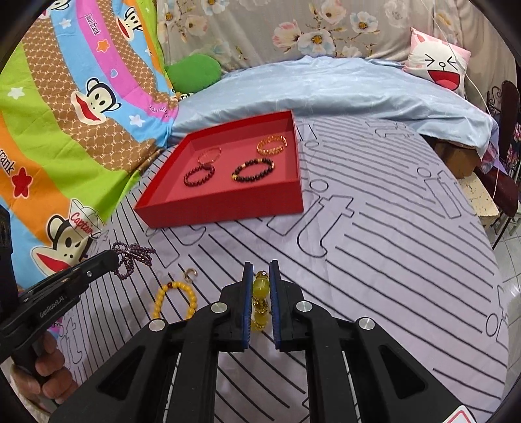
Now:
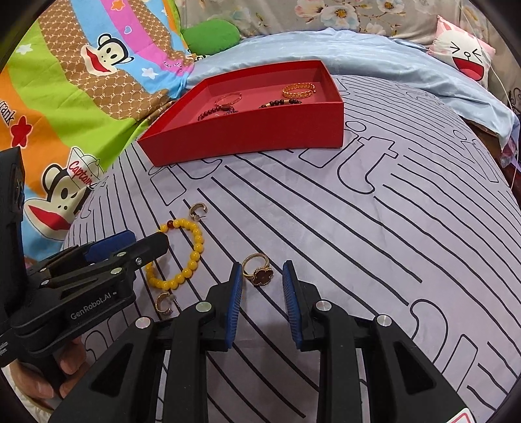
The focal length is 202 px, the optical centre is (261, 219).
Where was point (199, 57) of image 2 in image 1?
[184, 96]
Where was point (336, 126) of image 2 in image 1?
[296, 198]
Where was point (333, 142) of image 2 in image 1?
[295, 210]
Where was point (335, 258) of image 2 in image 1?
hidden
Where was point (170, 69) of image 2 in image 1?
[156, 114]
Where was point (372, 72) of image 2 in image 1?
[344, 108]
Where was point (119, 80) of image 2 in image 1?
[108, 130]
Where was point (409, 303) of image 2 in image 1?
hidden
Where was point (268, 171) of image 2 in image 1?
[242, 240]
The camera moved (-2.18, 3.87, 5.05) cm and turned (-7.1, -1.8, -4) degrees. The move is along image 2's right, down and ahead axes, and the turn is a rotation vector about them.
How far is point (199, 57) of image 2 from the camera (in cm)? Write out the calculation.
In image 1: (184, 96)
Lens distortion: too large to triangulate
Depth ≈ 76.3 cm
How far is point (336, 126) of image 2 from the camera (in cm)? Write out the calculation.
In image 1: (296, 198)
Lens distortion: too large to triangulate
Depth ≈ 16.1 cm
